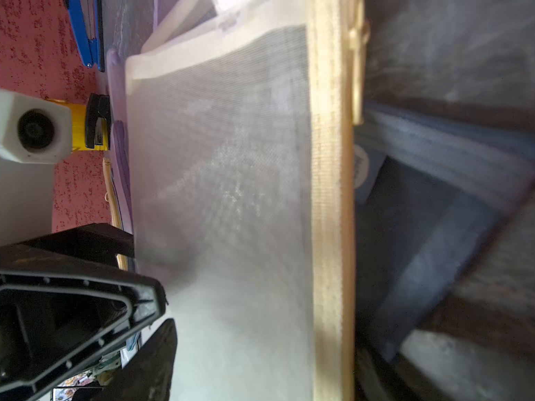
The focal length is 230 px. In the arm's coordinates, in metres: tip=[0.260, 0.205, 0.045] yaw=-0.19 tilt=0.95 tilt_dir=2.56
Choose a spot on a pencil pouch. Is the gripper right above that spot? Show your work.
Pencil pouch: pixel (221, 178)
Spot straight below the gripper: (305, 305)
Offset right in the picture ≈ -0.024 m
Offset up in the picture ≈ 0.058 m
Picture right, in the arm's axes = (cos(yaw), sin(yaw)) = (cos(-0.19), sin(-0.19)) = (0.982, -0.189)
Picture up, in the arm's axes = (-sin(yaw), cos(yaw)) = (0.189, 0.982)
Move = offset right × picture right + offset up × picture up = -0.024 × (0.982, -0.189) + 0.058 × (0.189, 0.982) = (-0.013, 0.061) m
Goal = tip + move = (0.260, 0.205) + (-0.013, 0.061) = (0.247, 0.266) m
Distance to move = √((-0.013)² + 0.061²) = 0.062 m
Lined up (within 0.02 m)? 0.062 ≥ 0.02, so no
